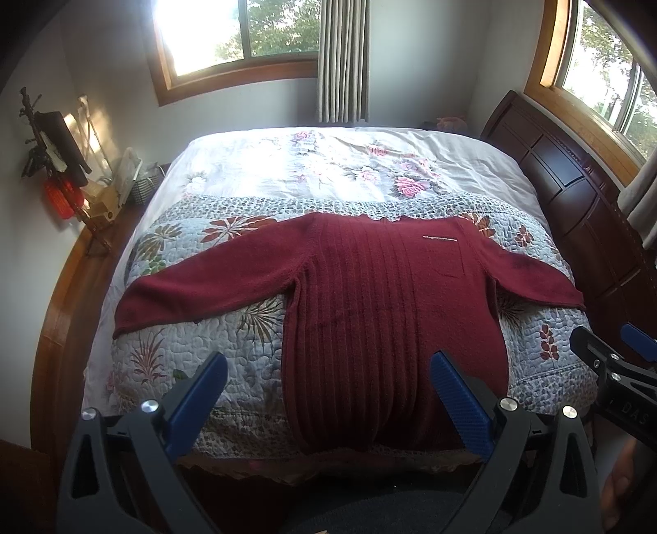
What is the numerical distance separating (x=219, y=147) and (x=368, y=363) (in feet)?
4.515

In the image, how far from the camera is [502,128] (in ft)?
3.757

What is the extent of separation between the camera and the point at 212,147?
1199mm

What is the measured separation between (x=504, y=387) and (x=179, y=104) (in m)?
2.611

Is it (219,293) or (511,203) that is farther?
(511,203)

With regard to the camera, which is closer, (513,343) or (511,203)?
(513,343)

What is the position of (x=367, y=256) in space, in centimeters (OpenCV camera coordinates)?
(7.6, -4.5, 48.5)

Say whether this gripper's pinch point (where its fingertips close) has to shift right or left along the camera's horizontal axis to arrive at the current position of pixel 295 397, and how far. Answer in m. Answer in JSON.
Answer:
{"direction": "left", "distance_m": 0.053}

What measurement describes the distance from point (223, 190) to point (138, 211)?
1.531 meters

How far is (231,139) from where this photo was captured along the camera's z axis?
123.0 cm

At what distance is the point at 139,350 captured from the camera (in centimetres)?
37.9

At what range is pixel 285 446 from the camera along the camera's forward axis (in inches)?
15.84

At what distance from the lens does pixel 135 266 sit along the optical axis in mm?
479

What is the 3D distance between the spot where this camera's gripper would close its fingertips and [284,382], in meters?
0.300

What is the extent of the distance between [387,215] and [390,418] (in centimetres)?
55.2

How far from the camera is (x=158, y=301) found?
1.378 feet

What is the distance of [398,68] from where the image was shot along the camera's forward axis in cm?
136.4

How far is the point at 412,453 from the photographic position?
0.433 metres

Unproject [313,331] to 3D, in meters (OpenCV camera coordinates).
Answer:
(-0.025, 0.088, 0.420)

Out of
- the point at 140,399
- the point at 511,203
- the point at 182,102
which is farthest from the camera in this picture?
the point at 182,102

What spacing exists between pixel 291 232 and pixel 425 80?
1930mm

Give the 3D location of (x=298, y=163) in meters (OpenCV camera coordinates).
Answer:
(-0.139, -0.535, 1.075)

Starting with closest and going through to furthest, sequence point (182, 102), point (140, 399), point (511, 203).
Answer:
point (140, 399), point (511, 203), point (182, 102)

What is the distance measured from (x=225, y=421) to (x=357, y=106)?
2.039 meters

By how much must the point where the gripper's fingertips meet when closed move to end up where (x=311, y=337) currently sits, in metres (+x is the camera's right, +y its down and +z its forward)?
(-0.027, 0.063, 0.285)

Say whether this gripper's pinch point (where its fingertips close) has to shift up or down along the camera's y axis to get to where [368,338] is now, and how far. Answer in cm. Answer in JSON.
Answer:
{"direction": "down", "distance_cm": 6.2}

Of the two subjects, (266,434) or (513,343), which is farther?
(513,343)
